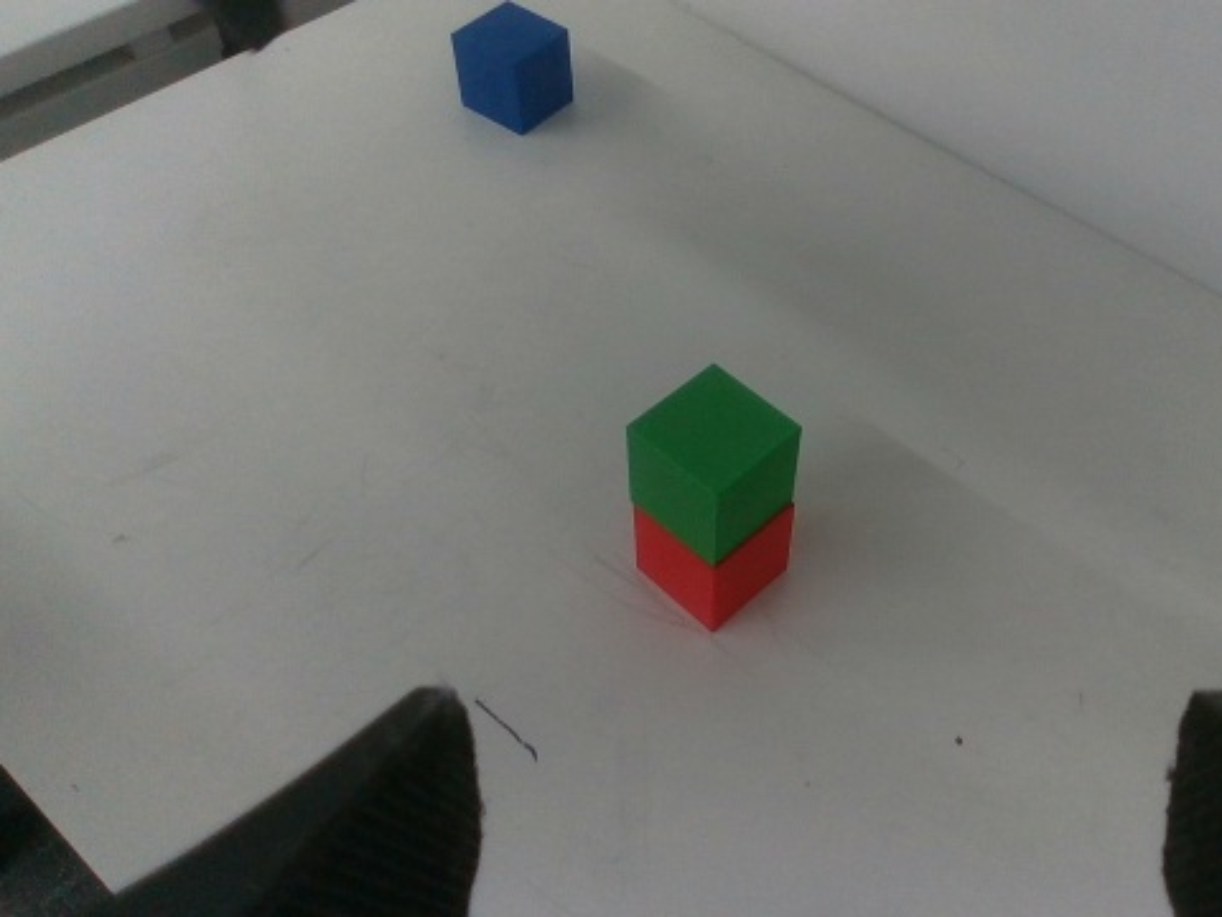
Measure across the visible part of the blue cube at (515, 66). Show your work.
Real size ≈ 7.0 cm
Edges: (456, 75), (570, 59)
Size in pixels = √((570 − 456)² + (75 − 59)²) = 115 px
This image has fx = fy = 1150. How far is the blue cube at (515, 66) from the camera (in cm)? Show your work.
Depth = focal length × real size ÷ size in pixels = 1150 × 7.0 ÷ 115 = 70.0 cm
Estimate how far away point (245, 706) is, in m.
0.48
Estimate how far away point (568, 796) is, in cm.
46.7
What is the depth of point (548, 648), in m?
0.51
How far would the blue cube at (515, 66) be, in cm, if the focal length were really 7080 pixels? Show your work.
Depth = focal length × real size ÷ size in pixels = 7080 × 7.0 ÷ 115 = 431.0 cm
